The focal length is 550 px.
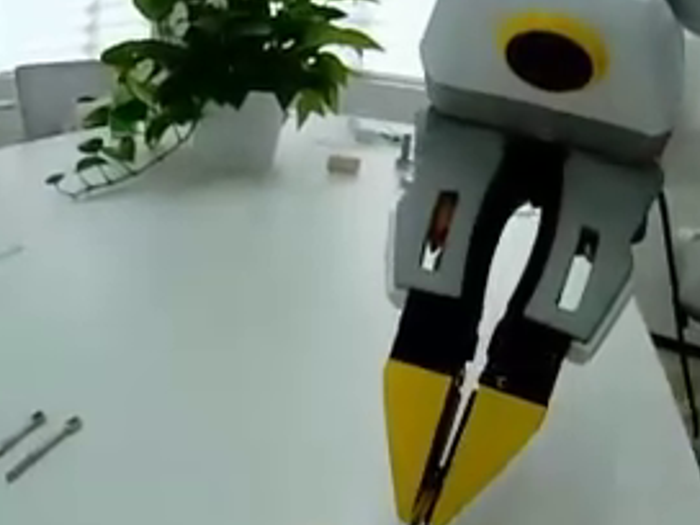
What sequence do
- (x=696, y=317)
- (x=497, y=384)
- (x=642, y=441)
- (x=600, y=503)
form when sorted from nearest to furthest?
(x=497, y=384) → (x=600, y=503) → (x=642, y=441) → (x=696, y=317)

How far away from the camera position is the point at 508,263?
0.543 meters

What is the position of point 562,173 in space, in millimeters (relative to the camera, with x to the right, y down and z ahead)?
(66, -29, 161)

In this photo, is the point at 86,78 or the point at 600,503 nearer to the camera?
the point at 600,503

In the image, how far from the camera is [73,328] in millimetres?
327

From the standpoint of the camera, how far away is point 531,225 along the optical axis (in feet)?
2.355

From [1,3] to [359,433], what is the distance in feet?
14.304

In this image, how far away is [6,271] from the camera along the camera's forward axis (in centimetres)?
40.3

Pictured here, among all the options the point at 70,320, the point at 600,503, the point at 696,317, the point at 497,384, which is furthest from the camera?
the point at 696,317

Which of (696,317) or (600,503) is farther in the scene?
(696,317)

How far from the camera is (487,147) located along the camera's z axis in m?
0.166

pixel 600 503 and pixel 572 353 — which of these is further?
pixel 600 503

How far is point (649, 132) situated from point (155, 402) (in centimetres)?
25.2

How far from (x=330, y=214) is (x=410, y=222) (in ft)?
1.583

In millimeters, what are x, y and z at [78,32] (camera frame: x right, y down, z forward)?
(-1711, -1509, 2940)

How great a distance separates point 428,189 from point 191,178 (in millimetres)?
652

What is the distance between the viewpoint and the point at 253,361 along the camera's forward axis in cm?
31.5

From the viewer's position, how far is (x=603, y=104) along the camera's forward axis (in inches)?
5.05

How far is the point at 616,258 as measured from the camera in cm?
14.7

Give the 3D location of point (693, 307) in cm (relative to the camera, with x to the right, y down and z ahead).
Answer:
(105.2, 10.8, 143.5)

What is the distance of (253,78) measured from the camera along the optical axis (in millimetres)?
728

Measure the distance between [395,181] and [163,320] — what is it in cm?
59.7

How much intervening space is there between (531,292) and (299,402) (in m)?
0.165
